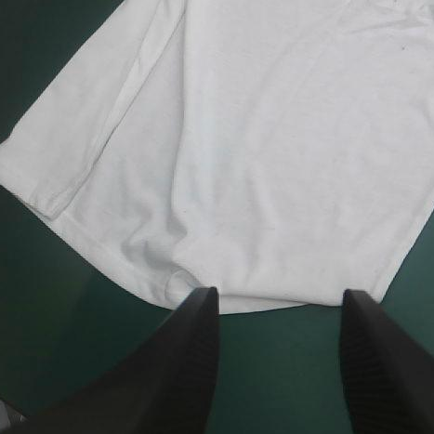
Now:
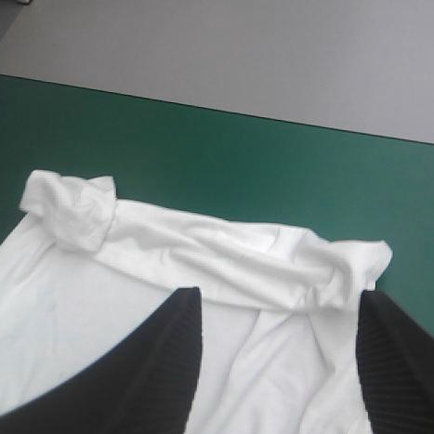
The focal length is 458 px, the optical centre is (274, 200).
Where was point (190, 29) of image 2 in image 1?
out of view
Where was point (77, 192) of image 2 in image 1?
out of view
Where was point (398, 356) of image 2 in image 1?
on the gripper
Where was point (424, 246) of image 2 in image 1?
out of view
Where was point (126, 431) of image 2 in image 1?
on the gripper
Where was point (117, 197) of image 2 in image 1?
out of view
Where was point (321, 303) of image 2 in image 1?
out of view
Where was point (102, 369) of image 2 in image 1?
on the gripper
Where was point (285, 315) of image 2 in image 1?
out of view
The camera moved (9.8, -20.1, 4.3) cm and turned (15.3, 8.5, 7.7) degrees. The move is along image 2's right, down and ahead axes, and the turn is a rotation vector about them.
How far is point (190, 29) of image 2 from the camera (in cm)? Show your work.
Match in image 1: out of view, so can't triangulate
Depth ≈ 66.0 cm
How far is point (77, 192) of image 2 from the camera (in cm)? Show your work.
Match in image 1: out of view, so can't triangulate
Depth ≈ 49.4 cm
